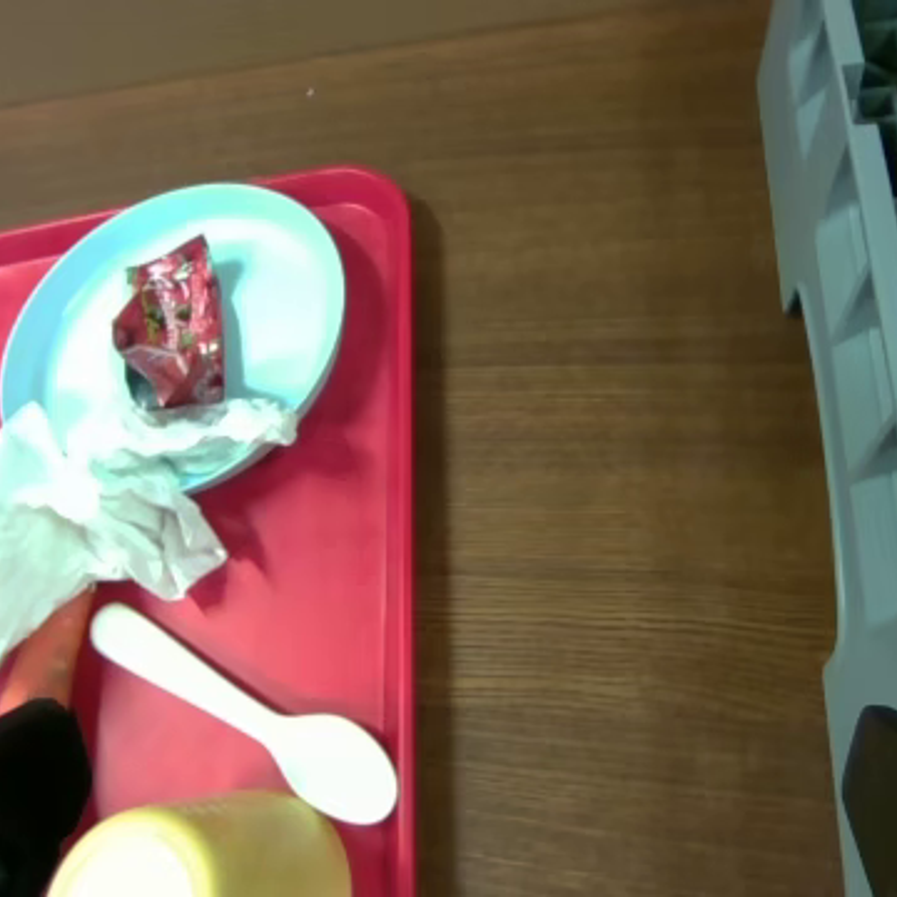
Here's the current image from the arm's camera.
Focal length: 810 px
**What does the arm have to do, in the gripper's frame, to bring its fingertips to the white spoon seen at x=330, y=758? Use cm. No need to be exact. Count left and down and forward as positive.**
[+5, +16, +15]

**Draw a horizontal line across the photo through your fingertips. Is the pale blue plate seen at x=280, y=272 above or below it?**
above

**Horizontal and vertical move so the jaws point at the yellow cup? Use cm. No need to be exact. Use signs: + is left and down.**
[+7, +13]

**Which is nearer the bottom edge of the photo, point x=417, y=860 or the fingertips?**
point x=417, y=860

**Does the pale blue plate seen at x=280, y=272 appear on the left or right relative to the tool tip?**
left

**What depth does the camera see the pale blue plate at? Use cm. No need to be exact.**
41

